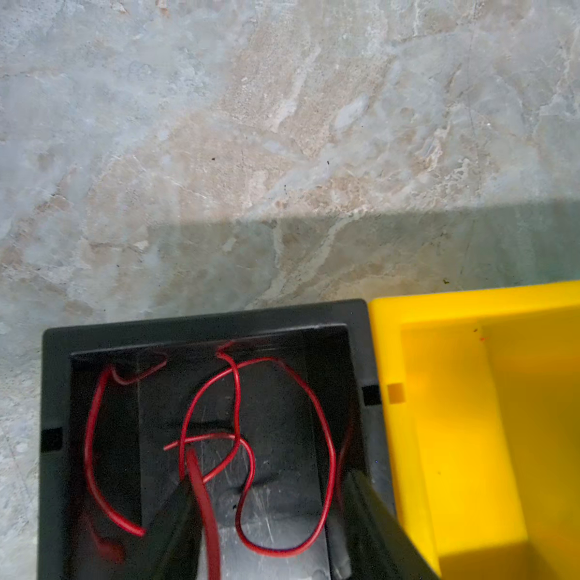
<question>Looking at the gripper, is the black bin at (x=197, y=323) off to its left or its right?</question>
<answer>Left</answer>
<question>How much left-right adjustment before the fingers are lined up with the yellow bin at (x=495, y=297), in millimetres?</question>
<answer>Right: 95 mm</answer>
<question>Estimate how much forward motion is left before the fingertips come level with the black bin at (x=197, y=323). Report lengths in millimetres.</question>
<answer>Roughly 42 mm</answer>
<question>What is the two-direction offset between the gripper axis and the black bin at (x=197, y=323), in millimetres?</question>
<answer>Left: 26 mm / up: 26 mm</answer>
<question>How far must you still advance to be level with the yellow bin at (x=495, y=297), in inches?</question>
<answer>Roughly 2.3 in</answer>
